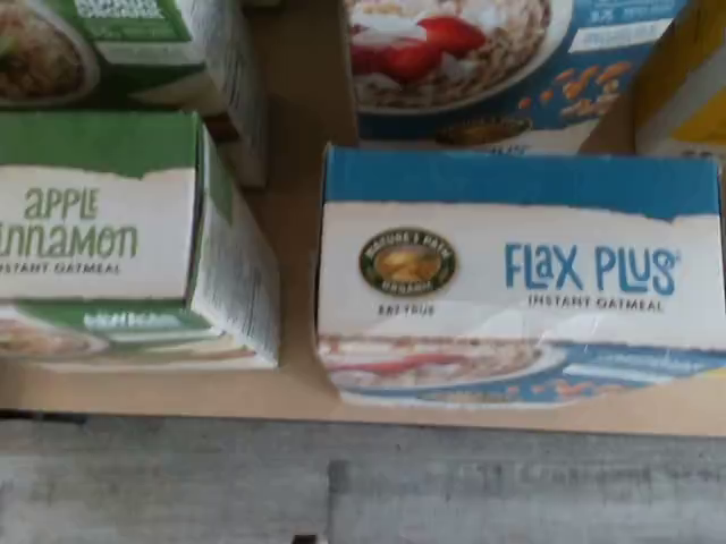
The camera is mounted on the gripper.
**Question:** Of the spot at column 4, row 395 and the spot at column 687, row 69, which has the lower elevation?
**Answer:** spot at column 4, row 395

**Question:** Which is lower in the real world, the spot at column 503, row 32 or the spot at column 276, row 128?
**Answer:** spot at column 276, row 128

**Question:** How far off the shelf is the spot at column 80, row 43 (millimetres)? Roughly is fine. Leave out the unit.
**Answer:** 160

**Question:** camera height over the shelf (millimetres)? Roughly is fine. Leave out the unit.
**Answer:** 407

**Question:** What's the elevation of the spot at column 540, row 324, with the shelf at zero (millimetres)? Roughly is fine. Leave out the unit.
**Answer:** 207

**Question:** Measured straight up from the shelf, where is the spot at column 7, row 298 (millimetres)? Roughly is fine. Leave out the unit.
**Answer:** 203

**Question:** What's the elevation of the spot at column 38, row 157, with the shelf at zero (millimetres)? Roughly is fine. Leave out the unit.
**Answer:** 200

